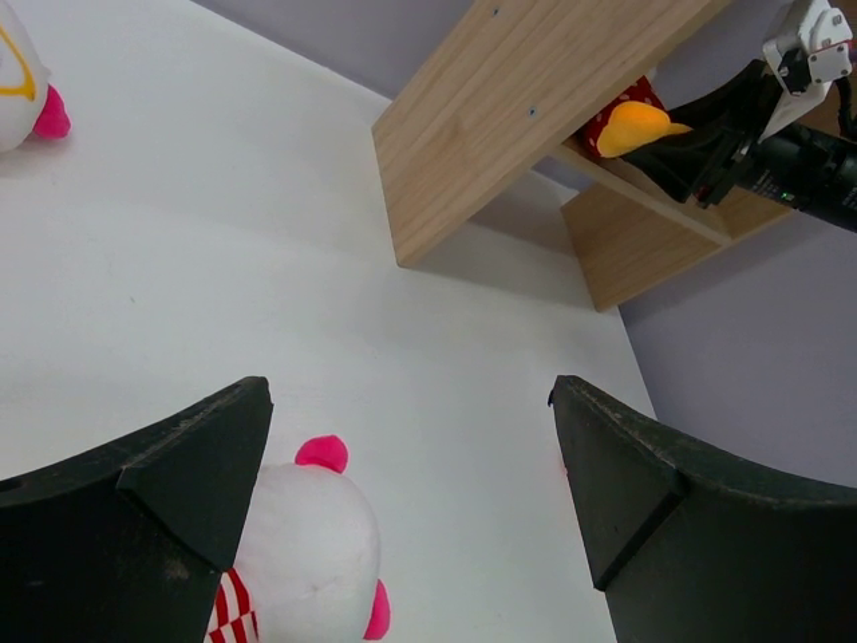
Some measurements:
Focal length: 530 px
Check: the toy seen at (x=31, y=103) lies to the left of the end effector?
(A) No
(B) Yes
(B) Yes
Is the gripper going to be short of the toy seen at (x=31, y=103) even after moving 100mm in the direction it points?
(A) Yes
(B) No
(A) Yes
